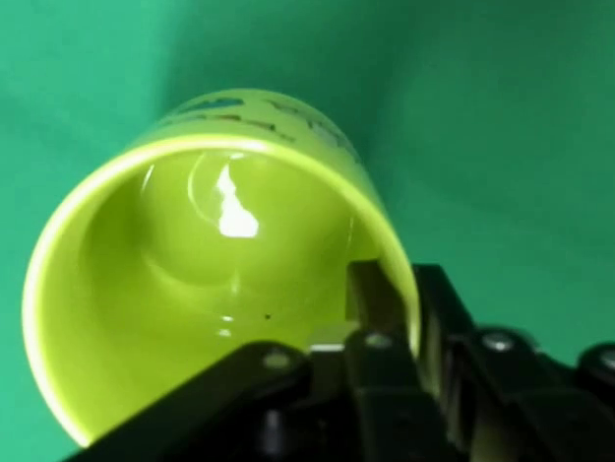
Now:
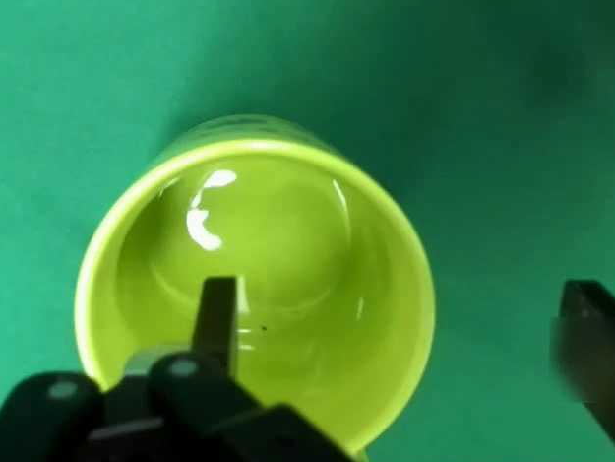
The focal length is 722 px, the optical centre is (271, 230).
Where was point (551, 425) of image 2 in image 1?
out of view
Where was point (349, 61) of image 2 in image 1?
[467, 14]
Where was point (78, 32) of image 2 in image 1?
[214, 18]
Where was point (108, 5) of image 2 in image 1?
out of view
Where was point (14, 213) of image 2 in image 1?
hidden
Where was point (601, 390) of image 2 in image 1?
on the gripper
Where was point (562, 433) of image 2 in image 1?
out of view
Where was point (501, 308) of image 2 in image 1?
out of view
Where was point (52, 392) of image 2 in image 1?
on the gripper
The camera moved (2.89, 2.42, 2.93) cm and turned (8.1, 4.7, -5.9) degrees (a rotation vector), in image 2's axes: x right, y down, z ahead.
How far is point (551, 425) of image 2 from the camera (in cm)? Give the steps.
Match in image 1: out of view, so can't triangulate
Depth by eye ≈ 28.9 cm
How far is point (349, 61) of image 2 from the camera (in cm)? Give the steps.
Match in image 1: (467, 14)
Lens distortion: small
With the camera's turn undone = (467, 14) rotated by (-8.1, -4.7, 5.9) degrees = (415, 141)
Parallax in y = 141 − 61 = 80 px
Pixels from centre = 141 − 230 = -89 px
Depth = (focal length × move down − pixels from centre × move ahead) ÷ parallax = (722 × 2.42 − (-89) × 2.93) ÷ 80 = (1747.24 − (-260.77)) ÷ 80 = 2008.01 ÷ 80 = 25.1 cm
